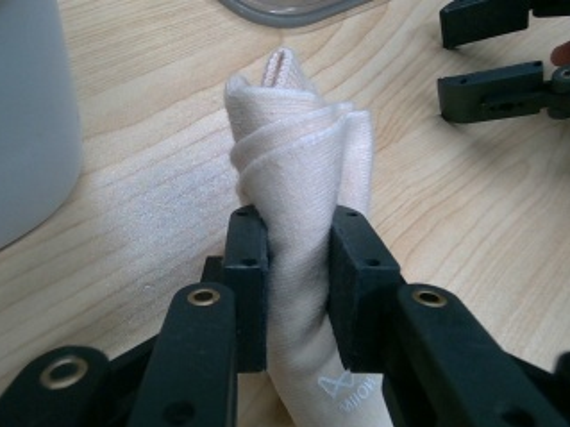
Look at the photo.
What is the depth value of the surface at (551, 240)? I'd say 18.0 cm.
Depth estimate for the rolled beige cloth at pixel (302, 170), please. Roughly 8.5 cm.
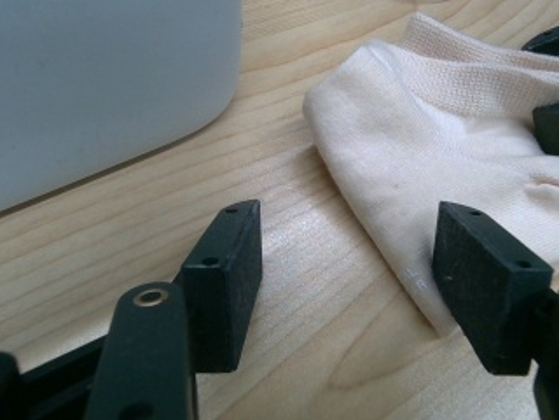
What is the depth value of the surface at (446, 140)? I'd say 11.0 cm.
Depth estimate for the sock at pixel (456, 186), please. Roughly 10.2 cm.
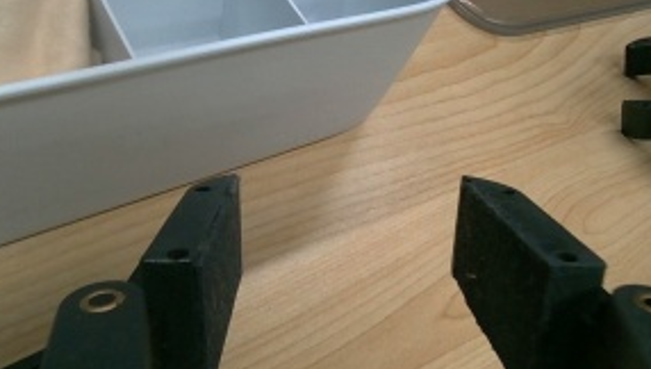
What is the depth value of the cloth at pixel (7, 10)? I'd say 14.2 cm.
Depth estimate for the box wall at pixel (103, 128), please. Roughly 12.8 cm.
